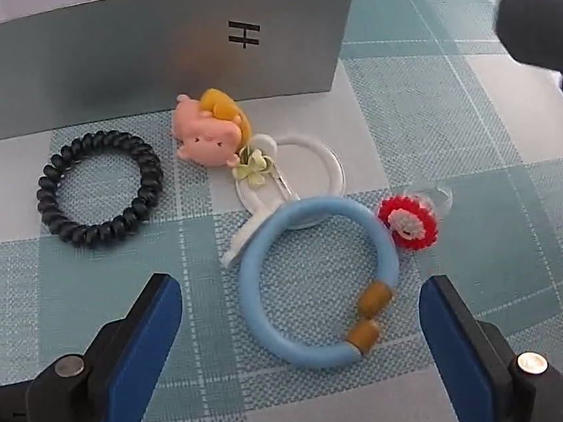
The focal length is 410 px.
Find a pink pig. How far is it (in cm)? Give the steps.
Position in the image: (211, 142)
Endpoints: (196, 162), (212, 114)
Size in the image = sqrt((212 - 196)^2 + (162 - 114)^2) = 51 px
True size ≈ 1.8 cm
Distance = focal length * true size / size in the image = 410 * 1.8 / 51 = 14.5 cm
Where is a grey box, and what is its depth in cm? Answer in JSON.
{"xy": [14, 51], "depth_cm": 12.0}
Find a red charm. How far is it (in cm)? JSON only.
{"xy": [408, 217], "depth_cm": 14.0}
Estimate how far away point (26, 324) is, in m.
0.12
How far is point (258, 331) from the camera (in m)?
0.12
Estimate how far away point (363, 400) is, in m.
0.12
